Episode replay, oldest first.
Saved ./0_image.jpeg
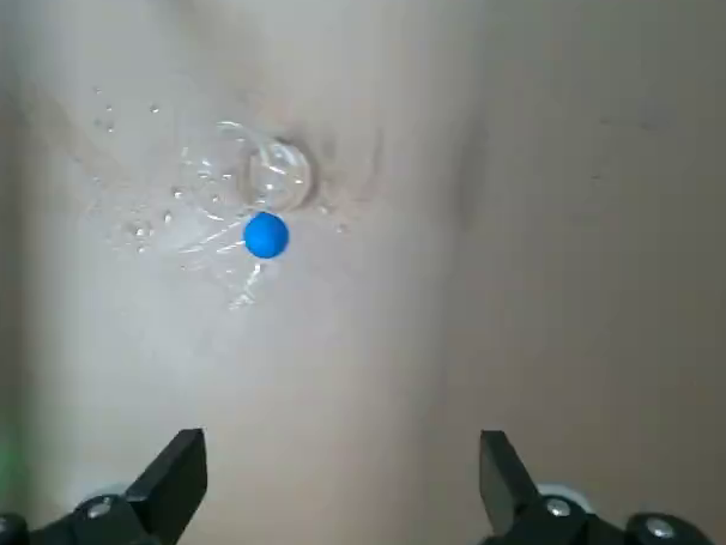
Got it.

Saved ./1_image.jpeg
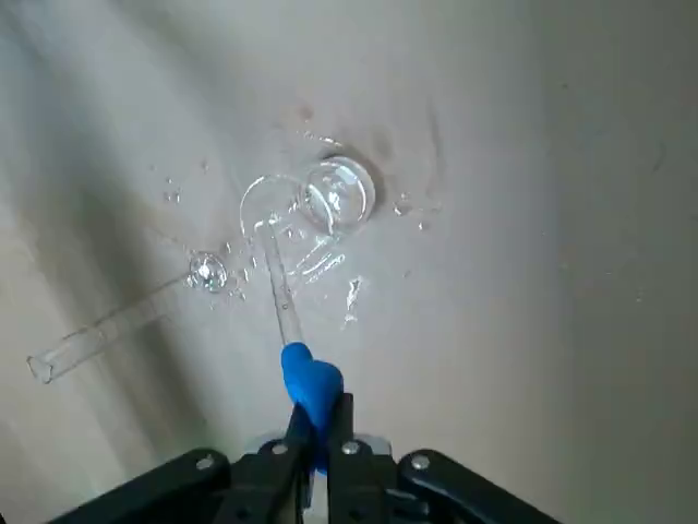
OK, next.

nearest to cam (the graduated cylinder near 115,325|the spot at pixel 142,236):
the graduated cylinder near 115,325
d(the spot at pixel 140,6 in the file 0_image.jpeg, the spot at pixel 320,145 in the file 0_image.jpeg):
289 mm
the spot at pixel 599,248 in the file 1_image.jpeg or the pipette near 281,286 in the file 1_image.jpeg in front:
the spot at pixel 599,248 in the file 1_image.jpeg
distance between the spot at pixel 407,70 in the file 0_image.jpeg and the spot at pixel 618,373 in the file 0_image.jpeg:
395 mm
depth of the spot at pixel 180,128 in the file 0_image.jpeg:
574 mm
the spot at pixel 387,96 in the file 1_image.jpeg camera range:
412 mm
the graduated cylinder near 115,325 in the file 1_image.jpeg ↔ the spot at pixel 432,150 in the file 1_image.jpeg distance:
376 mm
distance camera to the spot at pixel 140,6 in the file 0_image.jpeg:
568 mm
